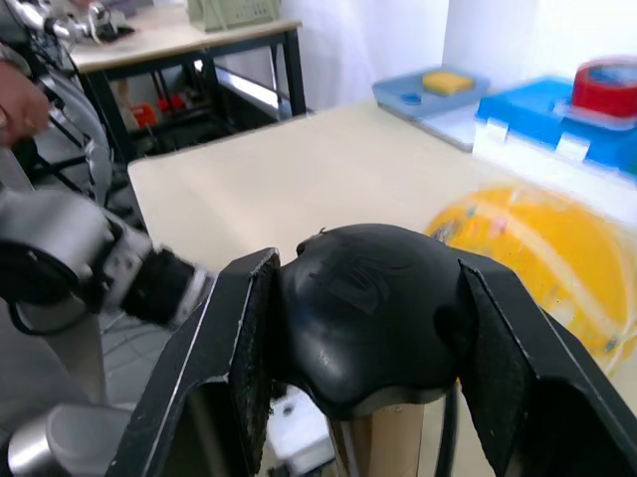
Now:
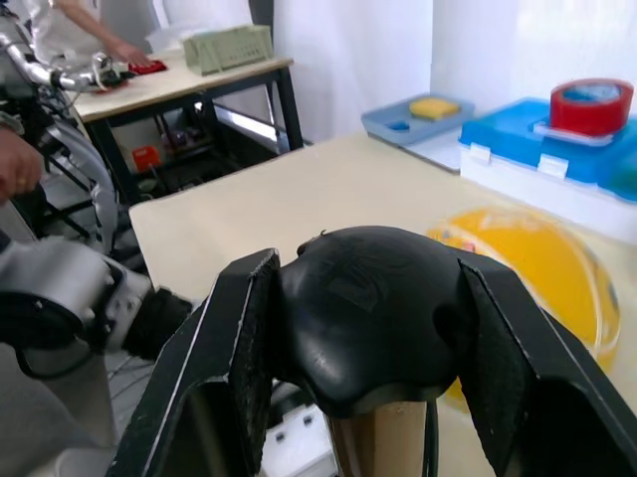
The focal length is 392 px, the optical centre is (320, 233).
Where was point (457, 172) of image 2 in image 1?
[469, 150]
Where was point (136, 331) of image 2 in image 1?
[140, 291]
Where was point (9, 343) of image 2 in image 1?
[1, 295]
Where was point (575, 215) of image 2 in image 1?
[590, 200]
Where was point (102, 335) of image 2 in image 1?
[99, 293]
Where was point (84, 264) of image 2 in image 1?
[82, 218]
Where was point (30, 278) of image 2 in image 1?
[24, 228]
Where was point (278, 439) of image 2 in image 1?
[285, 412]
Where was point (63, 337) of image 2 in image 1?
[57, 293]
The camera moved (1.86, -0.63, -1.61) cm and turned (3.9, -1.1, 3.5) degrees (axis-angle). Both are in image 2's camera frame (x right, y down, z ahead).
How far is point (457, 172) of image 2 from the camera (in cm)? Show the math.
Same point in image 1: (469, 150)
Lens distortion: small
Without the rotation = (469, 150) rotated by (-3.9, 1.1, -3.5) degrees = (471, 168)
Shift in x = 471 - 457 = 14 px
Pixels from centre = 471 - 320 = 151 px
Depth = (focal length × move right - pixels from centre × move ahead) / shift = (392 × 1.86 - 151 × (-1.61)) / 14 = (729.12 - (-243.11)) / 14 = 972.23 / 14 = 69.4 cm
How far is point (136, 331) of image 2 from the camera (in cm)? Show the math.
Same point in image 1: (140, 291)
Lens distortion: small
Without the rotation = (140, 291) rotated by (-3.9, 1.1, -3.5) degrees = (151, 329)
Shift in x = 151 - 136 = 15 px
Pixels from centre = 151 - 320 = -169 px
Depth = (focal length × move right - pixels from centre × move ahead) / shift = (392 × 1.86 - (-169) × (-1.61)) / 15 = (729.12 - 272.09) / 15 = 457.03 / 15 = 30.5 cm
